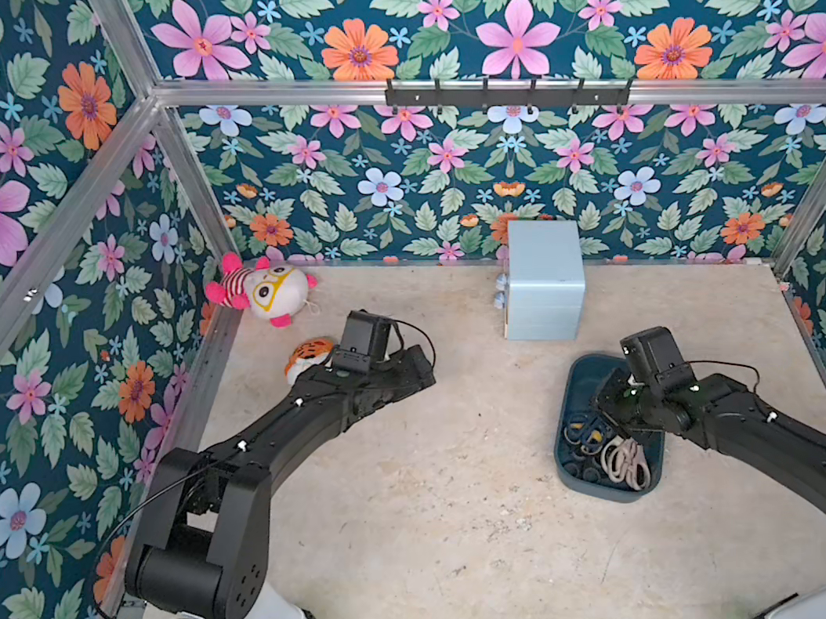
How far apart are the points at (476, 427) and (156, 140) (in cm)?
74.8
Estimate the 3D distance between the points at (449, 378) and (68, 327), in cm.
58.6
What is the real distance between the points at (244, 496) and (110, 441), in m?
0.578
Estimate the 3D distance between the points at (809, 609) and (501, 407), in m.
0.540
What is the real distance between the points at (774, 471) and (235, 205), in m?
1.050
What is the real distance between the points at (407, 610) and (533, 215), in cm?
75.3
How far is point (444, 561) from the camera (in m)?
0.850
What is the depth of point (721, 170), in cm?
109.9
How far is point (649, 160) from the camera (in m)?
1.087
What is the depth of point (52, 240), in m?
0.723
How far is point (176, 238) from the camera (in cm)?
107.8
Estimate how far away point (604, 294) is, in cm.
118.7
